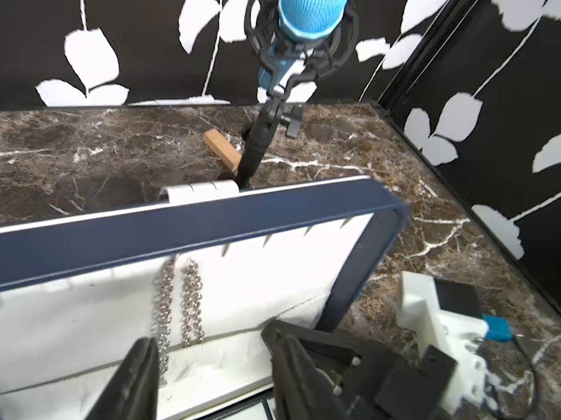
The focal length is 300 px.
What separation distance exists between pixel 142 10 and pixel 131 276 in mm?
404

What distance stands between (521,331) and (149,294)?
516mm

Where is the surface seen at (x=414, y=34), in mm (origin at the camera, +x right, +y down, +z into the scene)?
(268, -342, 668)

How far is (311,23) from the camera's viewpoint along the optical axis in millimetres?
218

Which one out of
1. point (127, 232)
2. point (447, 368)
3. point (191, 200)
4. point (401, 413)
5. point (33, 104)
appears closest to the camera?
point (127, 232)

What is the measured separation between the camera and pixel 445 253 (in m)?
0.531

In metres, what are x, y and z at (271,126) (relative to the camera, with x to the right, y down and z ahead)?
(-0.009, -0.066, 0.252)

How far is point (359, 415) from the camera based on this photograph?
16.9cm

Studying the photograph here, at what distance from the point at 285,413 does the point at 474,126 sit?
2.348 feet

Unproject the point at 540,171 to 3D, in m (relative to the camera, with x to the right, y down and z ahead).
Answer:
(0.417, -0.066, 0.605)

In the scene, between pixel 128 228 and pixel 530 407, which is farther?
pixel 530 407

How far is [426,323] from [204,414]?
0.164m

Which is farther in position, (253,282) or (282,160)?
(282,160)

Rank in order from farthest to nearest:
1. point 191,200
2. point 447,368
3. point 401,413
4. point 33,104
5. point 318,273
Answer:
point 33,104, point 318,273, point 447,368, point 401,413, point 191,200

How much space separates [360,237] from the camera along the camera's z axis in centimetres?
22.6

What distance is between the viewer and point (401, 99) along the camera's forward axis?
2.569 ft

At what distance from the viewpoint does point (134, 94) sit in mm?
471

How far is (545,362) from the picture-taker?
478mm

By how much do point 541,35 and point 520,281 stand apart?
36.9 centimetres

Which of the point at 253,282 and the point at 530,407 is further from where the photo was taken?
the point at 530,407

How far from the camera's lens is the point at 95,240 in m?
0.113

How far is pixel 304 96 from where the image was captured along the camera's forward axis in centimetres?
65.9

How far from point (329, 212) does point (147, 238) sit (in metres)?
0.094
